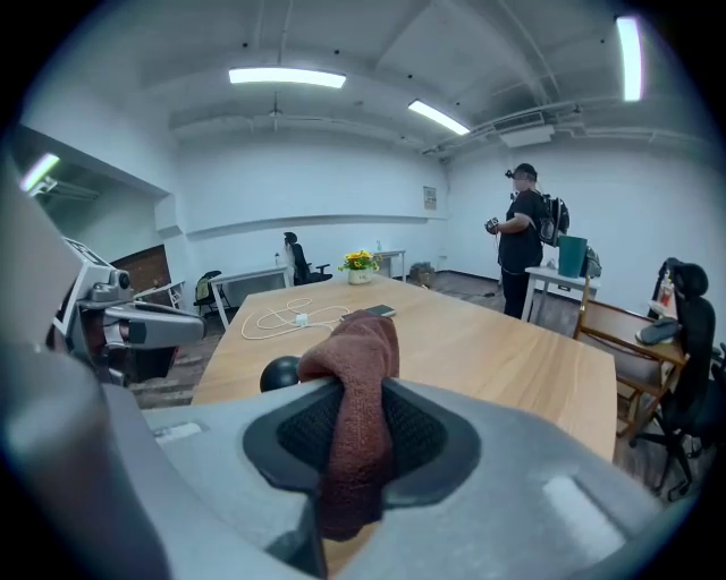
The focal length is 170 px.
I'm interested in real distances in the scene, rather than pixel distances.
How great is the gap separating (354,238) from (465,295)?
7.475ft

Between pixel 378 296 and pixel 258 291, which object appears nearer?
pixel 378 296

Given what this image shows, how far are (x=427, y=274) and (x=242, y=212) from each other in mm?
3747

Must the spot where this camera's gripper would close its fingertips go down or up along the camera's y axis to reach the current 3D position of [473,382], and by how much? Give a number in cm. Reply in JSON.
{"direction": "down", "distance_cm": 9.9}

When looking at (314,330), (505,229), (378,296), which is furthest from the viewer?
(505,229)

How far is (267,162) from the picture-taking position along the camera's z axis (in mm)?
2154

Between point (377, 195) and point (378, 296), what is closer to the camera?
point (378, 296)

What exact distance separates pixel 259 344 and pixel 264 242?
2708 millimetres

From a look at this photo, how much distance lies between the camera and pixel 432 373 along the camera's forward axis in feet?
0.902

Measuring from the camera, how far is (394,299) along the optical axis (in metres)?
0.646

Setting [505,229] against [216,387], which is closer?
[216,387]

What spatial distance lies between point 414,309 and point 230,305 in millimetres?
3238

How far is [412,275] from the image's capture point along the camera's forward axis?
12.608ft

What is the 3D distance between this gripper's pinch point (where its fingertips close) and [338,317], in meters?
0.427

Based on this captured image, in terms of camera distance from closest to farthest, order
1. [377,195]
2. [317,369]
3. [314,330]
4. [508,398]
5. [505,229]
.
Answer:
[317,369]
[508,398]
[314,330]
[505,229]
[377,195]

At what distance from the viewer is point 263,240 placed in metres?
2.509

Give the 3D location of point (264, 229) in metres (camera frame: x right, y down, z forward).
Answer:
(-1.635, -1.012, 2.472)

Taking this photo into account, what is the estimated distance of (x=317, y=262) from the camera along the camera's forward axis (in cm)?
297.4

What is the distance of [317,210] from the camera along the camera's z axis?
8.933ft

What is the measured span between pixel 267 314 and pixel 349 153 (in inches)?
133.15

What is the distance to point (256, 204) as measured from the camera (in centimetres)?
228.1

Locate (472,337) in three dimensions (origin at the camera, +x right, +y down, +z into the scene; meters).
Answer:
(0.255, 0.109, 0.363)

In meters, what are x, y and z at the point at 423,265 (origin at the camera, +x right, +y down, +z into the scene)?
(1.343, -0.593, 3.806)

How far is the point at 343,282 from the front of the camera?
97.6 centimetres

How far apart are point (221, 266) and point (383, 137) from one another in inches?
150.38

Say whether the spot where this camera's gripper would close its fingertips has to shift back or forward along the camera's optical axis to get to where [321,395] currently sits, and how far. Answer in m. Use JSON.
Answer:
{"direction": "back", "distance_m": 0.029}

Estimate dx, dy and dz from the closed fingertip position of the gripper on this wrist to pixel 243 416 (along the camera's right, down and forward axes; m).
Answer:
(-0.048, 0.004, -0.049)
